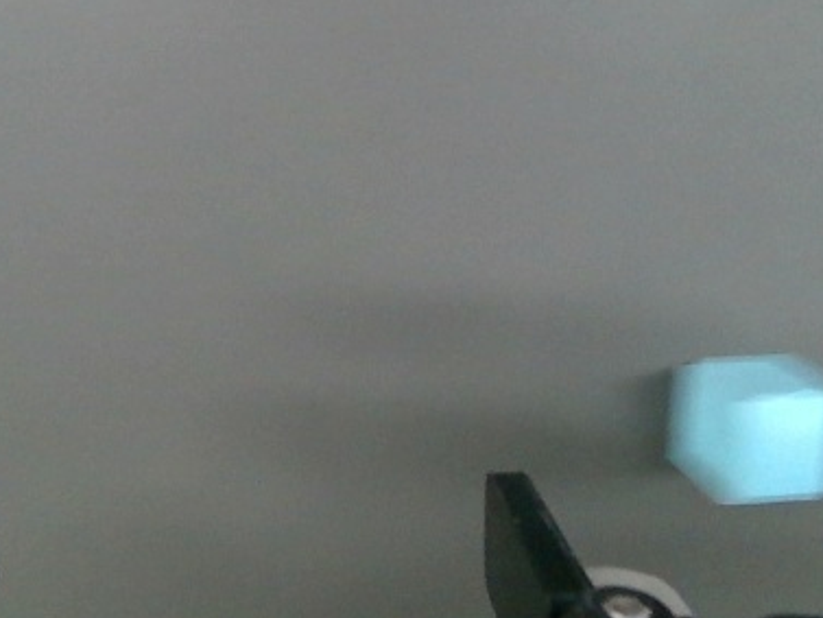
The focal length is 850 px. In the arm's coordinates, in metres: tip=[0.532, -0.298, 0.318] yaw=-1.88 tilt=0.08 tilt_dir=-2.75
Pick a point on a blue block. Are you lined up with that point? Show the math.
Blue block: at (762, 426)
Going straight down, the gripper lands at: (245, 234)
Offset right in the image ~ 0.285 m
Offset up in the image ~ -0.111 m
Image right, in the arm's axes = (cos(yaw), sin(yaw)) = (cos(-1.88), sin(-1.88)) = (-0.304, -0.953)
Image up, in the arm's axes = (-sin(yaw), cos(yaw)) = (0.953, -0.304)
Move = offset right * image right + offset up * image up = 0.285 * (-0.304, -0.953) + (-0.111) * (0.953, -0.304) = (-0.192, -0.238) m
New position = tip + move = (0.532, -0.298) + (-0.192, -0.238) = (0.340, -0.536) m
Length of the move = sqrt((-0.192)**2 + (-0.238)**2) = 0.306 m
Lined up (within 0.02 m)? 0.306 >= 0.02, so no
